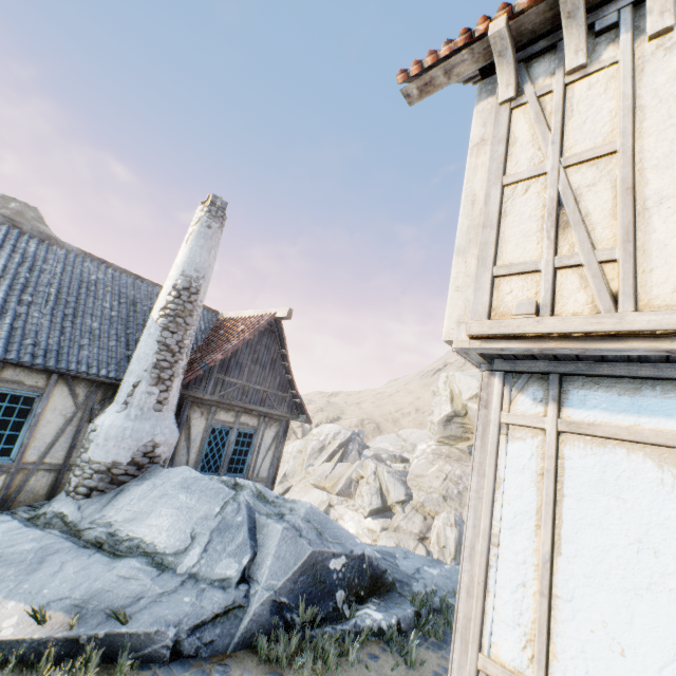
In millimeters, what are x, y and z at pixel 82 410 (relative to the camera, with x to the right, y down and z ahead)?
(-5557, 1576, 7363)

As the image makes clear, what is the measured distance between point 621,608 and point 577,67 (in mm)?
4104

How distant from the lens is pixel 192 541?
5.47 m

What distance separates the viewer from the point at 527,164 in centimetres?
297

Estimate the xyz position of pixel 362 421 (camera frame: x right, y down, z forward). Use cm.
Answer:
(431, 1460, 5875)

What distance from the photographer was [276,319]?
1034 cm

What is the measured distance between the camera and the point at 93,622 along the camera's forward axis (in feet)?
12.9

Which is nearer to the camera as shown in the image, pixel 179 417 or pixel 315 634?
pixel 315 634

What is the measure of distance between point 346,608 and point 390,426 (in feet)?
184

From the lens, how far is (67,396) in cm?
714

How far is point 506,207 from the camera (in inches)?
117

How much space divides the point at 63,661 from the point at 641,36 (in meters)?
8.11

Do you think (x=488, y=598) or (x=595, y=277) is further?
(x=488, y=598)

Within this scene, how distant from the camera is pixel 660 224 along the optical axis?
2.19 meters

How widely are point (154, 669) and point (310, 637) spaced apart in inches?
83.6

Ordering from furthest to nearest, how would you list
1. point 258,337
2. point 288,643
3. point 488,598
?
point 258,337
point 288,643
point 488,598

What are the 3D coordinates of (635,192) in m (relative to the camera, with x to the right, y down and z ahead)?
(2.06, -1.01, 2.35)

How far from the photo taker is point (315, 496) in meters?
32.0

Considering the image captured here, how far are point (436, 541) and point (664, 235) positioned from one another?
29609 millimetres

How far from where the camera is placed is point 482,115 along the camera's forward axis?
3551 mm

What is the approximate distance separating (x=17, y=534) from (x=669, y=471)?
8.10 meters

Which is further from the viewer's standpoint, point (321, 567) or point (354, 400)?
point (354, 400)

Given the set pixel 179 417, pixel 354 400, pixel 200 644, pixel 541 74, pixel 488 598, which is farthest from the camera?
pixel 354 400
